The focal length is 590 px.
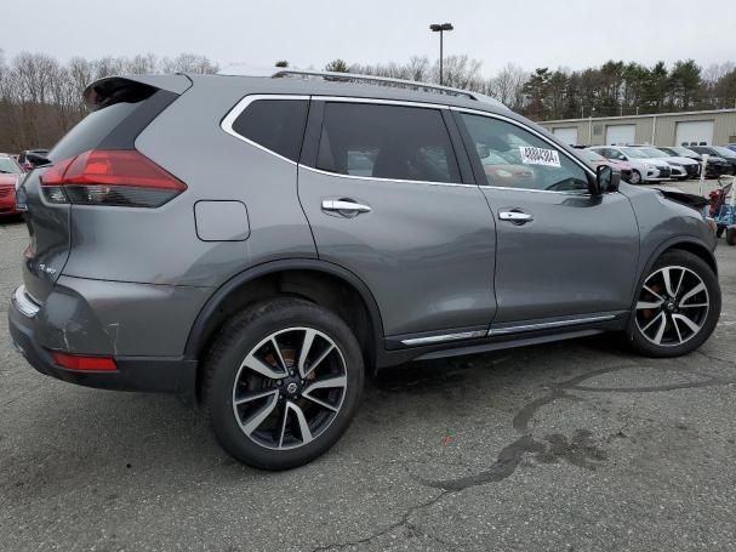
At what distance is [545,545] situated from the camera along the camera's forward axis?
2.24m

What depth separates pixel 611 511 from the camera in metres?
2.44

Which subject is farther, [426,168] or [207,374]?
[426,168]

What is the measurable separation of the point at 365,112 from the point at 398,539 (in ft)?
6.59

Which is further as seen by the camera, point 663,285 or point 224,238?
point 663,285

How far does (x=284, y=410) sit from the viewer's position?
2735 mm

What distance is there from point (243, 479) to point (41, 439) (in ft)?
3.96

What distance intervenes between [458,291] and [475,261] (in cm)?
19

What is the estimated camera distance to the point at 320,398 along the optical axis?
9.36 ft

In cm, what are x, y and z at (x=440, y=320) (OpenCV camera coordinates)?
(38, 24, 311)

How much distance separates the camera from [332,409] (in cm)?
285

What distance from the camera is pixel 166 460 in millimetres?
2890

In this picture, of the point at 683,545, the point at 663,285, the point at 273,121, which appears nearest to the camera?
the point at 683,545

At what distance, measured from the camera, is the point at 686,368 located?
13.2 ft

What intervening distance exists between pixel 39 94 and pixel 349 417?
7672 cm

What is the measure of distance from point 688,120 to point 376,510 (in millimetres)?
60220

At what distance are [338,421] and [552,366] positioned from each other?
1.86 m

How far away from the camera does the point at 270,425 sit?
281 centimetres

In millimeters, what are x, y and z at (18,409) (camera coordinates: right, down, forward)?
(-2049, 783, 3463)

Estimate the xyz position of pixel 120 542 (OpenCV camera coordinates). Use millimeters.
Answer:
(-953, 1027, 2276)

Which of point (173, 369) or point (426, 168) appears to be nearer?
point (173, 369)

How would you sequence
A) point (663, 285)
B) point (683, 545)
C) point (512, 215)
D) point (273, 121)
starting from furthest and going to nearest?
point (663, 285) > point (512, 215) > point (273, 121) > point (683, 545)

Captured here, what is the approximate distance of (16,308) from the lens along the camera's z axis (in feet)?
8.96
